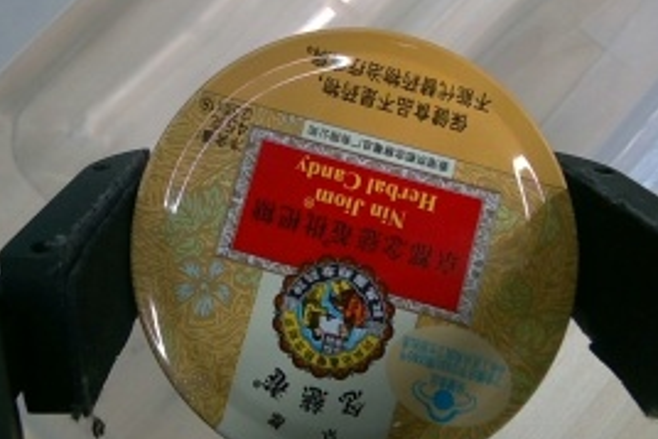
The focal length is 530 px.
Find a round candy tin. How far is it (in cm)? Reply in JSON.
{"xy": [352, 256], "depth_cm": 7.8}
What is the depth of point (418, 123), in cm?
7.9
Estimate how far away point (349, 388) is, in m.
0.076
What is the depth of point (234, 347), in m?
0.077
